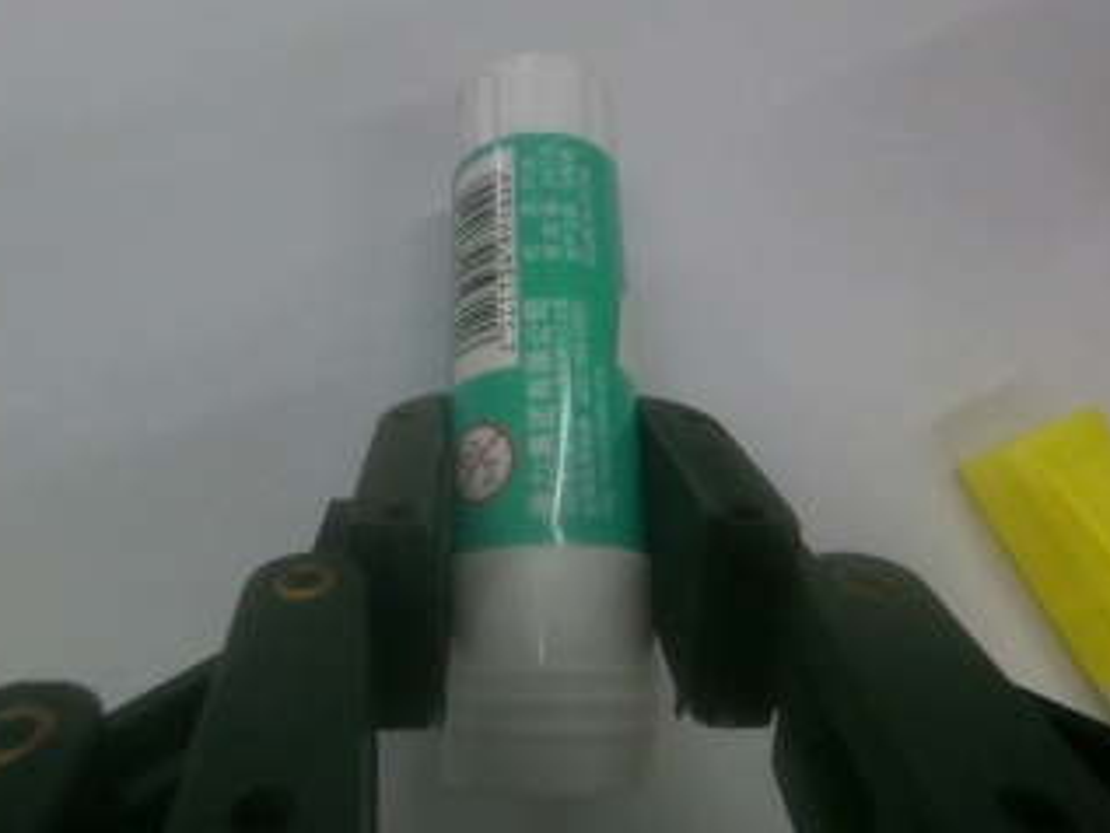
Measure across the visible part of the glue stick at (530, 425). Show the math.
Physical span: about 2.1 cm
Opposite edges: (453, 425), (635, 425)
Apparent span = 635 - 453 = 182 px
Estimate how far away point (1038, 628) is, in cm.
12.5
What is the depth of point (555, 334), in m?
0.086
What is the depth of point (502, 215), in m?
0.094
